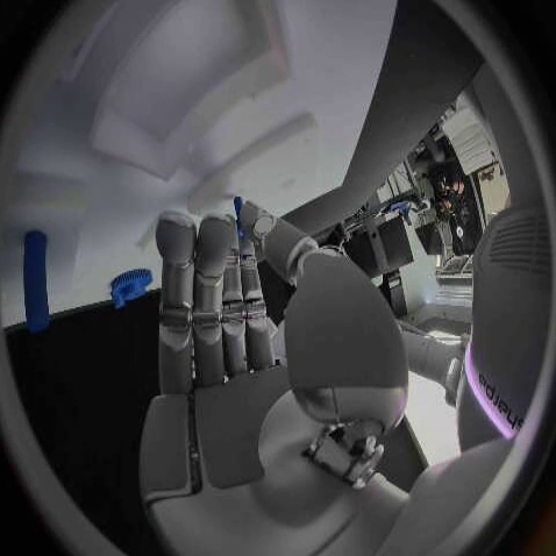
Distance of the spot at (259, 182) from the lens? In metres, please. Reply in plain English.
In camera coordinates, the spot at (259, 182) has a depth of 0.127 m.
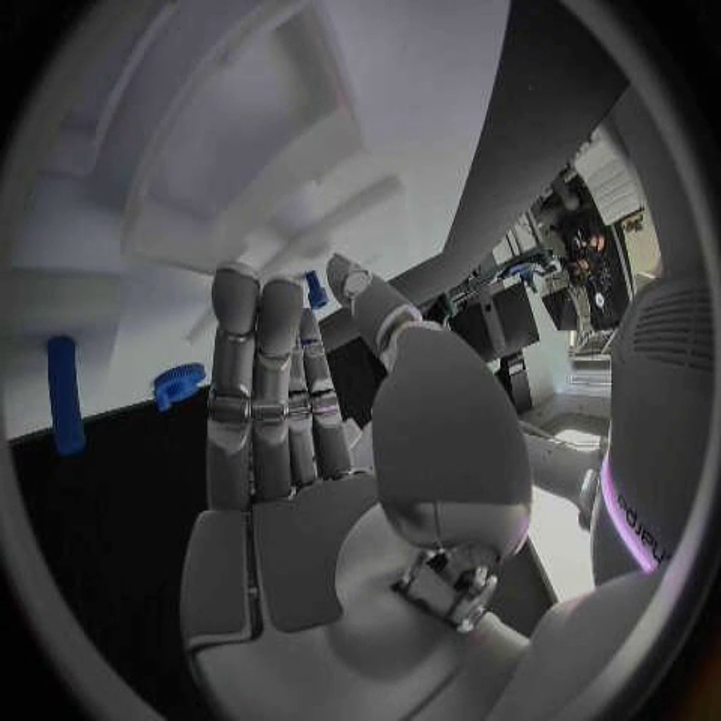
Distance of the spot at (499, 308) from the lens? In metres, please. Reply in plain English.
In camera coordinates, the spot at (499, 308) has a depth of 1.011 m.
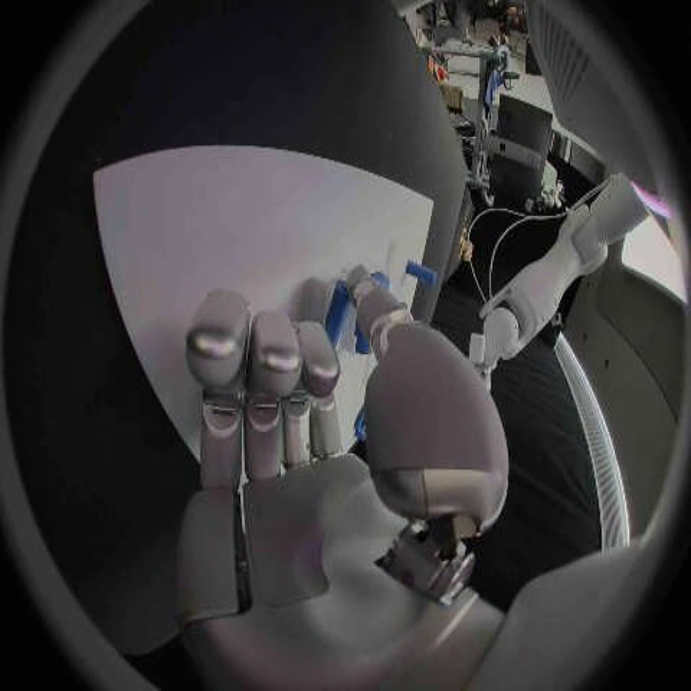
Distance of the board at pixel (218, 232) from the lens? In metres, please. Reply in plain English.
In camera coordinates, the board at pixel (218, 232) has a depth of 0.075 m.
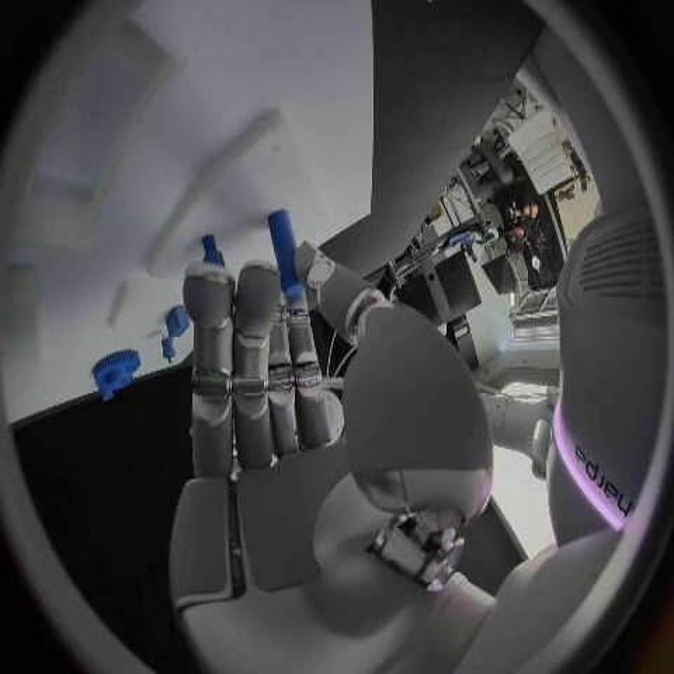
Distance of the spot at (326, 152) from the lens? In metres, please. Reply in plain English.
In camera coordinates, the spot at (326, 152) has a depth of 0.099 m.
